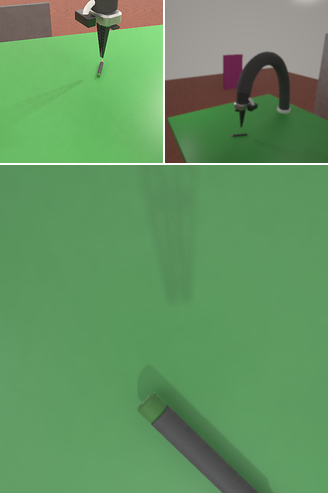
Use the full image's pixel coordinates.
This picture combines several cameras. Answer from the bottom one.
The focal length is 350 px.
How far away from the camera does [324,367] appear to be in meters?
0.157

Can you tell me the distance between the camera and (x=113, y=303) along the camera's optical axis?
16.0cm

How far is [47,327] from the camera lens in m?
0.162

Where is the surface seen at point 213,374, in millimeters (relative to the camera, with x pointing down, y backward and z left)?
(21, -159, -23)

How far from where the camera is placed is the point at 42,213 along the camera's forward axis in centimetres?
16.1

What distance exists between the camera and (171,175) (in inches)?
6.24

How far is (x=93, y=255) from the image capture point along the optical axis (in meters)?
0.160

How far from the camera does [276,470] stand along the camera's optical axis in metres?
0.158

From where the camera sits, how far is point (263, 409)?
15.8 centimetres

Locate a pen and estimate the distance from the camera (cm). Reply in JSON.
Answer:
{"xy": [211, 463], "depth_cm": 14.9}
